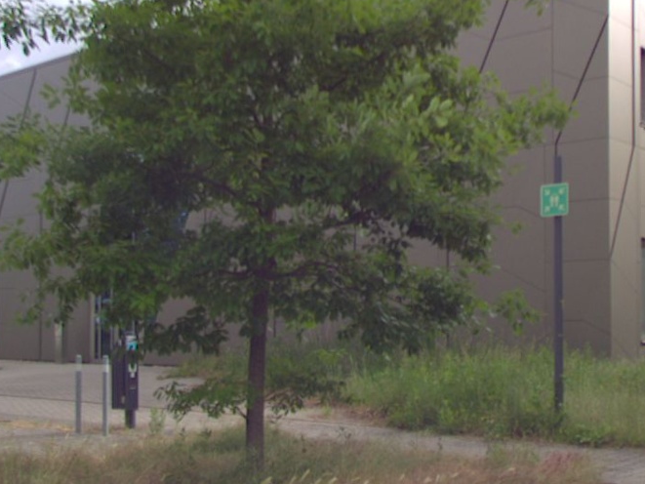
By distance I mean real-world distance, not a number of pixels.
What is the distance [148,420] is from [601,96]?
11.1 meters

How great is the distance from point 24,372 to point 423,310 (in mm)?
22004

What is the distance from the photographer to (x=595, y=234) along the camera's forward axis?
19789 mm

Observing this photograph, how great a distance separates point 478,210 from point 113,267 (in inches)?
111

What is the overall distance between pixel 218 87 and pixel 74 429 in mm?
8632

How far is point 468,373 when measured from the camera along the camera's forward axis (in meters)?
16.2

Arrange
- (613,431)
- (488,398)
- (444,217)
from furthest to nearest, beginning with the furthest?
(488,398) > (613,431) > (444,217)

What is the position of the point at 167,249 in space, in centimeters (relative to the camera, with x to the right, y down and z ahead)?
(-138, 7, 867)

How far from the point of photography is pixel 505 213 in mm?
7628

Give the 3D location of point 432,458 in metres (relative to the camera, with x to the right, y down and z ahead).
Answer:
(1.11, 2.10, 9.64)

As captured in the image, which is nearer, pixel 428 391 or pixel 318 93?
pixel 318 93

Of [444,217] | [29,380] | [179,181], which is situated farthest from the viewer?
[29,380]

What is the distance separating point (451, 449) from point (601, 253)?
937 centimetres

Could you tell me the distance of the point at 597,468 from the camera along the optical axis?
28.5 feet

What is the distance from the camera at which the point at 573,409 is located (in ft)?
40.9

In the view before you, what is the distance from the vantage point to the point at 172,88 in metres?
7.60

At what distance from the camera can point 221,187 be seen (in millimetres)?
10587

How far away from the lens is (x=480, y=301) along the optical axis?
9081mm

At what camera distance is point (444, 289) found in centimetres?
913

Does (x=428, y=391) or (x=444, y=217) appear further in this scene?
(x=428, y=391)

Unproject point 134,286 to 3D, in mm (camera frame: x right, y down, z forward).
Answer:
(-1467, 338, 7607)

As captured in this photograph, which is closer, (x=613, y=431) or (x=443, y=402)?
(x=613, y=431)

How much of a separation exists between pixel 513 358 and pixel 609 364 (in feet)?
6.51
